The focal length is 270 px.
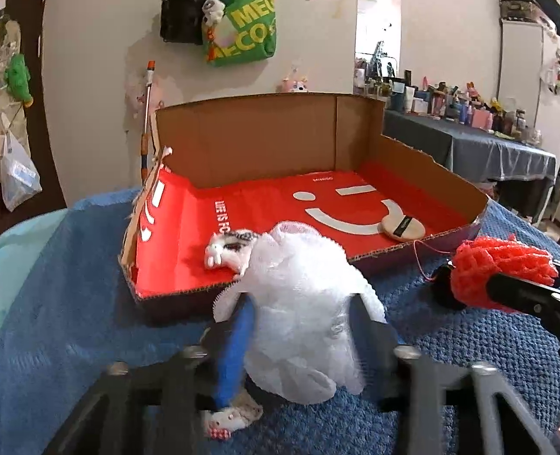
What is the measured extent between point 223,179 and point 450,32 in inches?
72.03

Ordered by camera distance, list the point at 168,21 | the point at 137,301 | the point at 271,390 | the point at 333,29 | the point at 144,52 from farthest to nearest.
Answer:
1. the point at 333,29
2. the point at 144,52
3. the point at 168,21
4. the point at 137,301
5. the point at 271,390

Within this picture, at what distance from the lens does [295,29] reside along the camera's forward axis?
1.05 metres

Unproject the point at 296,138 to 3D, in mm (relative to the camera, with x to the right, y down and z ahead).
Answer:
(24, -141, 406)

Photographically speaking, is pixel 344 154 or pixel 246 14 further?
pixel 246 14

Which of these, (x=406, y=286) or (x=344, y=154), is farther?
(x=344, y=154)

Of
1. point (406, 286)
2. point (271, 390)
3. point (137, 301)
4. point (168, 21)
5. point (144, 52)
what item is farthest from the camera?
point (144, 52)

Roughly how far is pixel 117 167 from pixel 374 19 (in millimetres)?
1606

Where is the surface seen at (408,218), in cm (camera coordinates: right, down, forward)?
(15.3, -1.1, 29.3)

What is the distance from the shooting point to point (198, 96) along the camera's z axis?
114.8 cm

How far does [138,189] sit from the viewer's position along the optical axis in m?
0.42

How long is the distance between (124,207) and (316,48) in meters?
1.23

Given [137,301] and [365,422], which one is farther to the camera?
[137,301]

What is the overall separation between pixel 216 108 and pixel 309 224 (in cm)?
21.4

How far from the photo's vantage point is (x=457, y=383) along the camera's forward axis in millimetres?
56

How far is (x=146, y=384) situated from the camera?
0.06 meters

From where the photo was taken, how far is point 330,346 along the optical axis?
0.11 meters

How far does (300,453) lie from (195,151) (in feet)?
1.25

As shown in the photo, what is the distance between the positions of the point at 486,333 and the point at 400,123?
1130 millimetres

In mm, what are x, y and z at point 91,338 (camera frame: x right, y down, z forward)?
(-159, 90, 168)

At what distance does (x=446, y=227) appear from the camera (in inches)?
11.15

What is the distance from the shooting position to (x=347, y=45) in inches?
44.77

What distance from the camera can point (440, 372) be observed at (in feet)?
0.20
